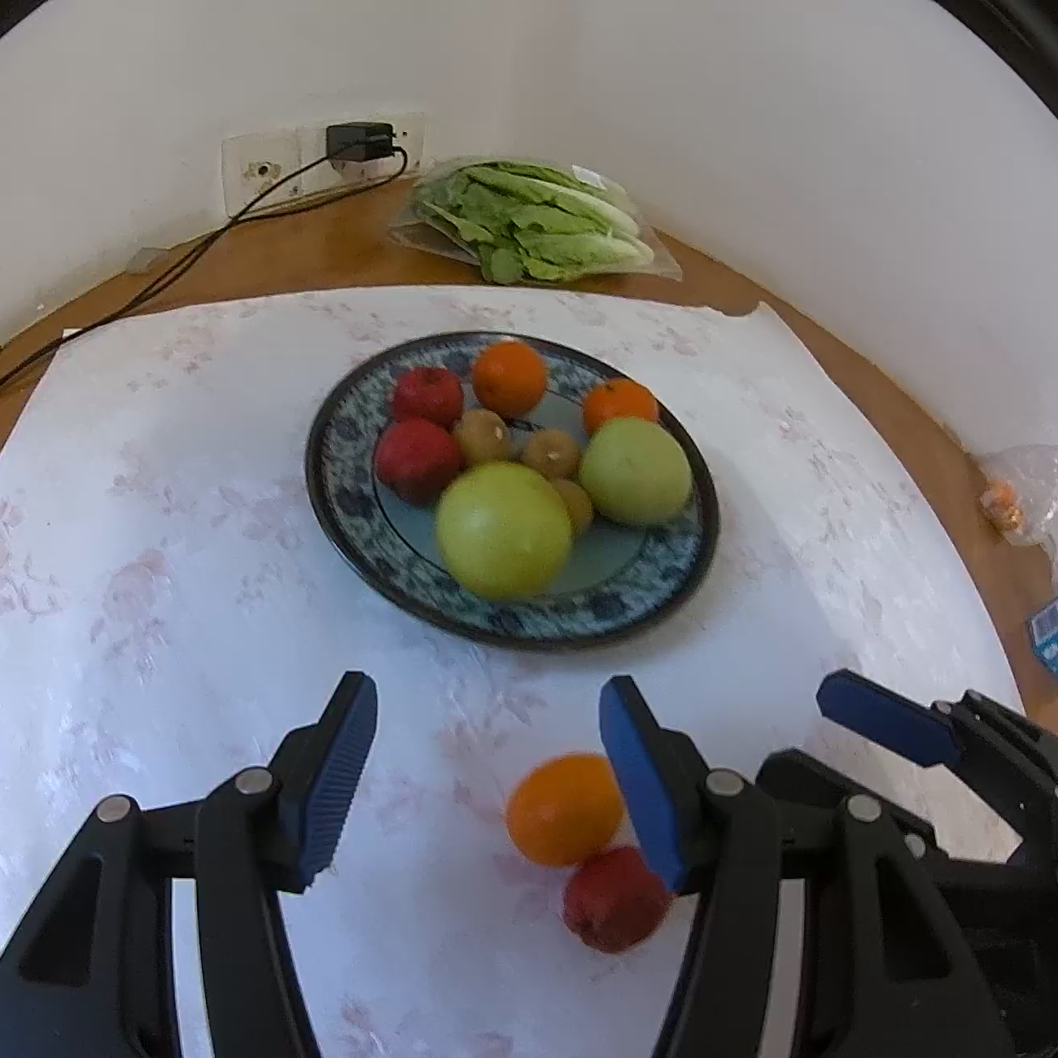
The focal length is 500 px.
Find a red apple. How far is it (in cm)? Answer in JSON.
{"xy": [430, 395], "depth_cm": 19.5}
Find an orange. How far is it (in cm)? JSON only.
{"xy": [566, 810], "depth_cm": 11.9}
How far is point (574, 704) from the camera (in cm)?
16.5
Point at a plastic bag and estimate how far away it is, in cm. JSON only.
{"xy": [521, 218], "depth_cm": 31.6}
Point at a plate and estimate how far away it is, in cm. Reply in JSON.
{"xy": [625, 578], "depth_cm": 19.0}
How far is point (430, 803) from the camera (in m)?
0.139
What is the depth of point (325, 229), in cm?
36.6
